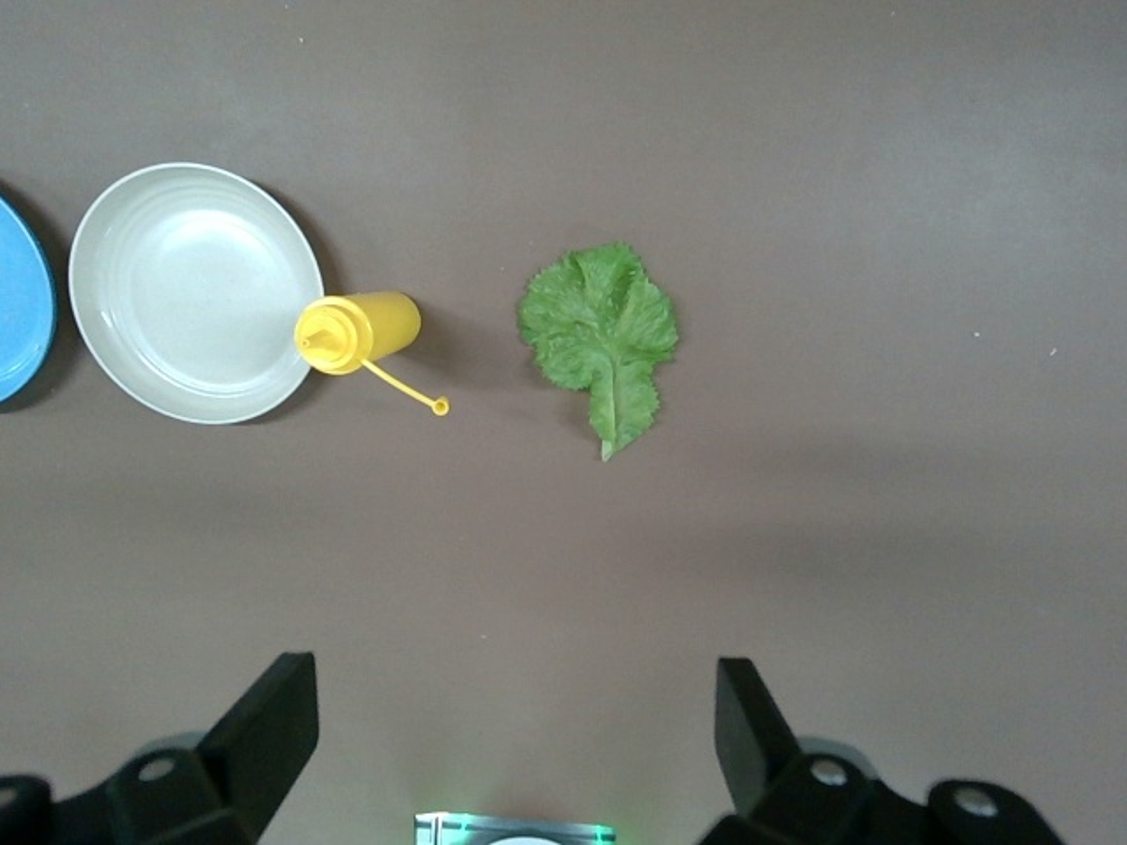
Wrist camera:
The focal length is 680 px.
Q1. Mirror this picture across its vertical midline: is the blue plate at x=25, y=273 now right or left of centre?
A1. Right

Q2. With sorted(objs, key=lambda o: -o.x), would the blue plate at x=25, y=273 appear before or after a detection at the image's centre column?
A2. After

